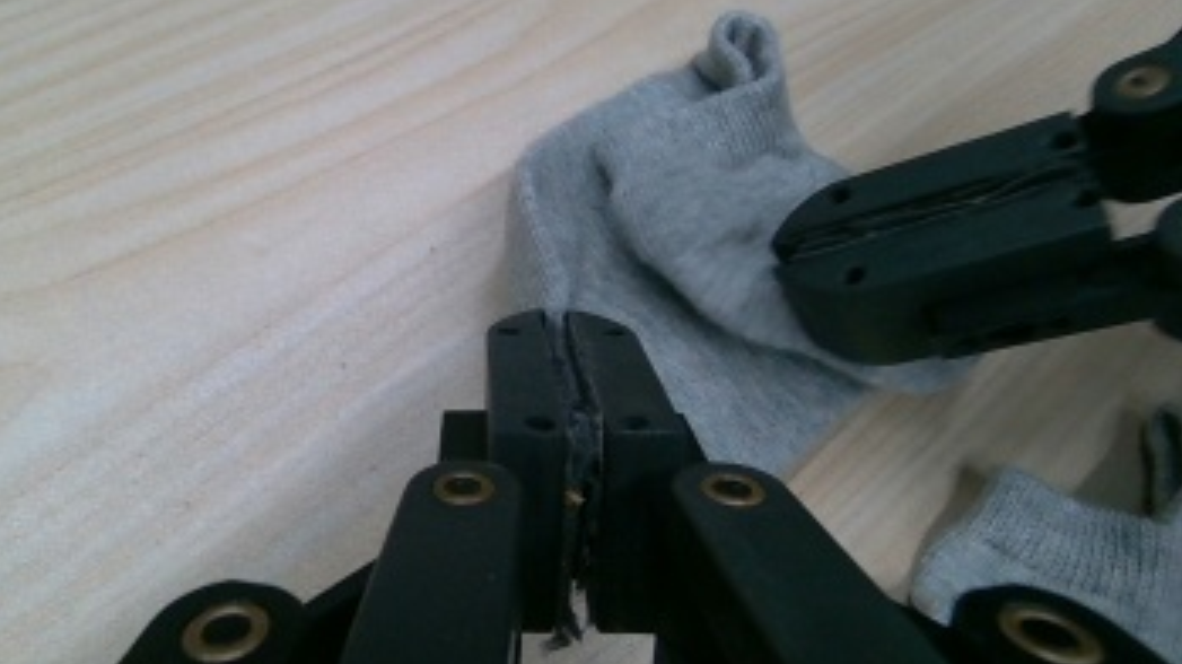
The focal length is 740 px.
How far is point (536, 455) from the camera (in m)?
0.07
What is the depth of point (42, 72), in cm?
14.4
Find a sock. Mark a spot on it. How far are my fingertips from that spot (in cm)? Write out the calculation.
Where the fingertips would meet: pixel (557, 388), depth ≈ 11.4 cm
Sock: pixel (662, 184), depth ≈ 12.6 cm
Ahead = object depth − fingertip depth = 12.6 − 11.4 = 1.2 cm
Right of the fingertips ≈ 1.9 cm
Down from the fingertips ≈ -3.4 cm
Total distance = √(ahead² + right² + down²) = √(1.2² + 1.9² + (-3.4)²) = 4.1 cm
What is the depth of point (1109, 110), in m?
0.10
